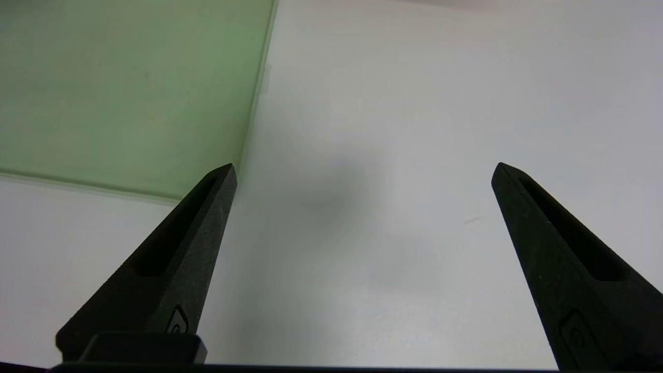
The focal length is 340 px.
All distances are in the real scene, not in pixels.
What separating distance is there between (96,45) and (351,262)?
308 millimetres

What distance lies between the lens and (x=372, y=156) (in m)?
0.298

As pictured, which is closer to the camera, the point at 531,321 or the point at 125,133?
the point at 531,321

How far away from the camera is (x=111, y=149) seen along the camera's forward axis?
0.960ft

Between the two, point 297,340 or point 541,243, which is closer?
point 541,243

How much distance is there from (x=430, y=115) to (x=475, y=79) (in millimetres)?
59

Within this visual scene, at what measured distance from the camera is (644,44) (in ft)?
1.074

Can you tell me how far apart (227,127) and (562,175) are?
302 mm

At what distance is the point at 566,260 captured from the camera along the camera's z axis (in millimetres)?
76

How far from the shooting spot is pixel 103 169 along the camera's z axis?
28.9 centimetres

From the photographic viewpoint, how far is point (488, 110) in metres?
0.309

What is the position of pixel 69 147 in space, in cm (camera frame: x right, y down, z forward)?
(-23.3, -3.6, 29.2)

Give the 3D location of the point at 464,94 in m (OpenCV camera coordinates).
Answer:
(0.122, -0.088, 0.312)

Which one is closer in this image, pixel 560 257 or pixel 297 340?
pixel 560 257

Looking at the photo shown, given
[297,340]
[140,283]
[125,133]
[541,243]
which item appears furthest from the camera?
[125,133]

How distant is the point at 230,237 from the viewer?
28.2 centimetres

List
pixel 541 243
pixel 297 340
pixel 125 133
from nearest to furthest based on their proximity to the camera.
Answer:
pixel 541 243 → pixel 297 340 → pixel 125 133

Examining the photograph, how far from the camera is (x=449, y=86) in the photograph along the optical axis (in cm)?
31.3

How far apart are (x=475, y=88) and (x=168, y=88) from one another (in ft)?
0.932

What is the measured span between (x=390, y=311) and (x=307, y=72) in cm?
22.3

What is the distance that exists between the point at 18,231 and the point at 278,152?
225 mm

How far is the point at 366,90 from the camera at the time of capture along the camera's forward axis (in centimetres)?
31.0

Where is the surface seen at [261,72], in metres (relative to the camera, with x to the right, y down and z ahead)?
(-0.067, -0.108, 0.310)
